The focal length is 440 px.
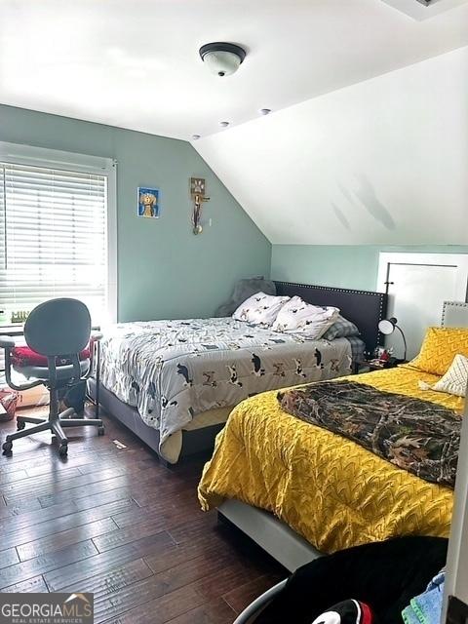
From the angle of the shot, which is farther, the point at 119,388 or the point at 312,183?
the point at 312,183

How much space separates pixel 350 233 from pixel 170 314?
1.92 m

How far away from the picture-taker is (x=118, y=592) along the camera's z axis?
5.71 feet

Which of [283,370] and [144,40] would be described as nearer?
[144,40]

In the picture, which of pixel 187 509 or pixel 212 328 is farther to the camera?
pixel 212 328

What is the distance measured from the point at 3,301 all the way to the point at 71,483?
176 cm

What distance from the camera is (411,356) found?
12.0 ft

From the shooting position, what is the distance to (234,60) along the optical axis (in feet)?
7.79

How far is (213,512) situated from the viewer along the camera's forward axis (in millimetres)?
2305

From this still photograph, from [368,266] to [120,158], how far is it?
2.44 metres

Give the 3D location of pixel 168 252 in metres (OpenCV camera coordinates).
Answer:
(-0.65, -0.59, 4.37)

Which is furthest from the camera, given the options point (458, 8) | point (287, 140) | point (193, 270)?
point (193, 270)

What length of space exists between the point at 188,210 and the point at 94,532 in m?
3.15

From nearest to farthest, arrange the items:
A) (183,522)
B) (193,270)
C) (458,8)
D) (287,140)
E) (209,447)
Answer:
(458,8) → (183,522) → (209,447) → (287,140) → (193,270)

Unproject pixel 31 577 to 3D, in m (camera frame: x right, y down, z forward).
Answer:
(-0.82, 1.08, 1.79)

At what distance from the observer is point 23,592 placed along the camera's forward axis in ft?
5.60

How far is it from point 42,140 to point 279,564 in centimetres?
349

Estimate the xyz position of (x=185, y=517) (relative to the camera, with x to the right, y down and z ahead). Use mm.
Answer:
(-246, 1048, 2252)

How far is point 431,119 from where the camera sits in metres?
2.69

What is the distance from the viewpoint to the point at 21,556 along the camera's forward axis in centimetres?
191

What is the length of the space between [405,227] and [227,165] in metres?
1.84

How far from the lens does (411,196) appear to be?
3271 millimetres

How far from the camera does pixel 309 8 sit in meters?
1.94
